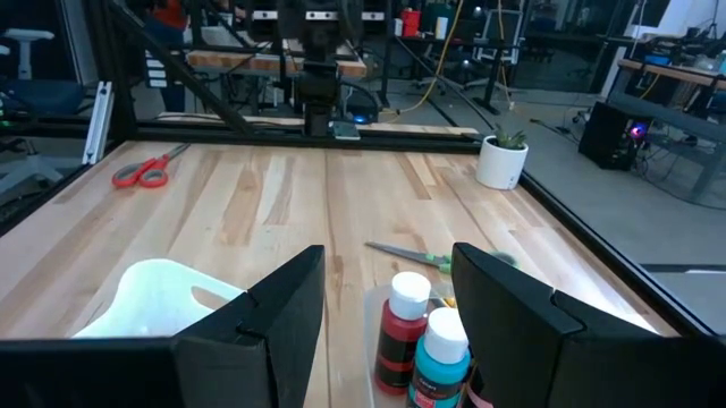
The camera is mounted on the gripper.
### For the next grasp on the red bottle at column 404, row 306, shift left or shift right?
Right

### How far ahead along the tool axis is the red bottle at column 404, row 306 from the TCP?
~10.7 centimetres

